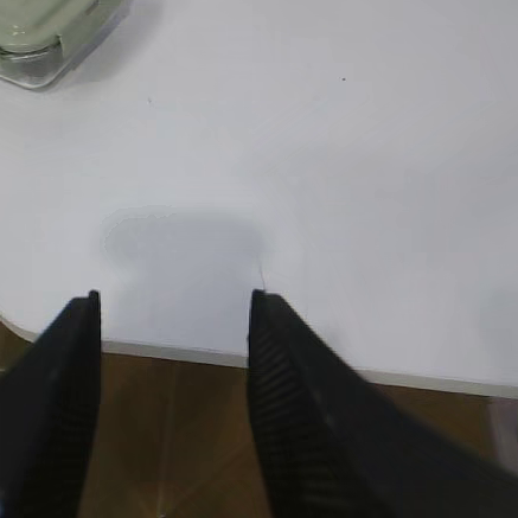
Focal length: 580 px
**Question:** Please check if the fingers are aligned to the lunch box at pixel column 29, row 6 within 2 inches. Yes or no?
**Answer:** no

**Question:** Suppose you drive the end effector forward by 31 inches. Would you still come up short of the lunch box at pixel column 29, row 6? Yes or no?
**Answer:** no

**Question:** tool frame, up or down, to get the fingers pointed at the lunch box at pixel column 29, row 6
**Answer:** up

